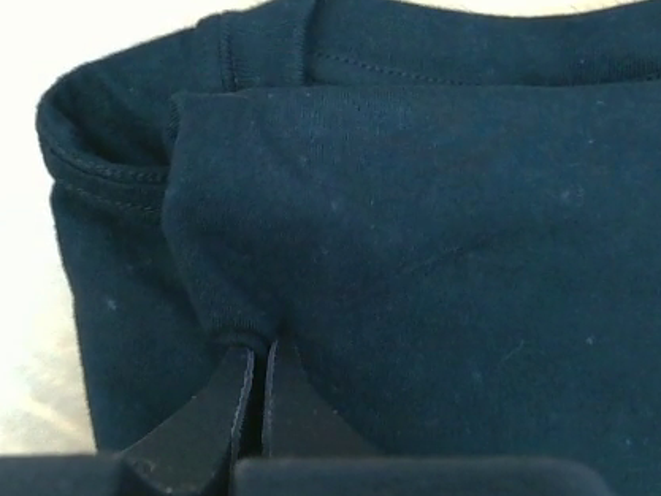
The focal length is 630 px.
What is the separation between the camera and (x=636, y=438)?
163mm

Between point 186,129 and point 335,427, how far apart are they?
0.274 ft

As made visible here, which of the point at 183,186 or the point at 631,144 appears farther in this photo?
the point at 631,144

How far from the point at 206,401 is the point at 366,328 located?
61mm

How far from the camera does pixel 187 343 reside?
5.89 inches

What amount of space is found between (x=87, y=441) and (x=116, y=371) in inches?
1.01

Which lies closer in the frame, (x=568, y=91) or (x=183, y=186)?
(x=183, y=186)

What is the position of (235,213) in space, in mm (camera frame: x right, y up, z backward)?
(-22, 8, -142)

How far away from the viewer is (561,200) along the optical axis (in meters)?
0.16

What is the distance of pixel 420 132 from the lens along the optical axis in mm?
154

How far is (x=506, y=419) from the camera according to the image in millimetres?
159

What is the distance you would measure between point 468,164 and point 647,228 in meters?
0.05

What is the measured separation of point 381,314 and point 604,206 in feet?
0.20

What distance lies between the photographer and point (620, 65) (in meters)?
0.17

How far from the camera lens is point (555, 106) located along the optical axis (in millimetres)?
160

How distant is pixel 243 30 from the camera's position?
15.5cm

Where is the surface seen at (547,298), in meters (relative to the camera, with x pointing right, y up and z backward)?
(0.055, -0.013, -0.162)

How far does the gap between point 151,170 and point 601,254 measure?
0.371 ft

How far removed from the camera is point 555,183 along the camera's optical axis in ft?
0.52

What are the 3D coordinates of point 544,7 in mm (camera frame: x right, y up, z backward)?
(57, 65, -174)
